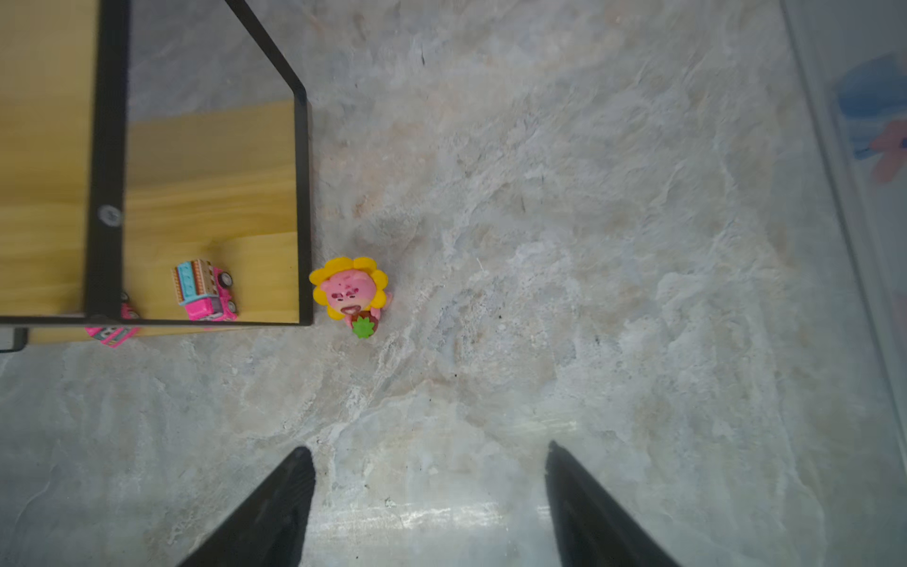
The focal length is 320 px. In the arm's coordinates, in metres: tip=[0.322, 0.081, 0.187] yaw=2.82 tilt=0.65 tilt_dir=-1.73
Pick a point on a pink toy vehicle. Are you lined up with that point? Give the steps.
Pink toy vehicle: pixel (203, 282)
Spot straight below the gripper: (451, 384)
Error right in the picture ~ -0.192 m
Error up in the picture ~ 0.076 m
Picture right, in the arm's axes = (cos(yaw), sin(yaw)) = (cos(2.82), sin(2.82)) = (-0.949, 0.316)
Picture up, in the arm's axes = (-sin(yaw), cos(yaw)) = (-0.316, -0.949)
Move = error right * picture right + error up * picture up = -0.192 * (-0.949, 0.316) + 0.076 * (-0.316, -0.949) = (0.158, -0.133) m
New position = tip + move = (0.322, 0.081) + (0.158, -0.133) = (0.480, -0.052) m
Length of the move = sqrt(0.158**2 + (-0.133)**2) = 0.207 m
Lined up (within 0.02 m)? 0.207 >= 0.02, so no
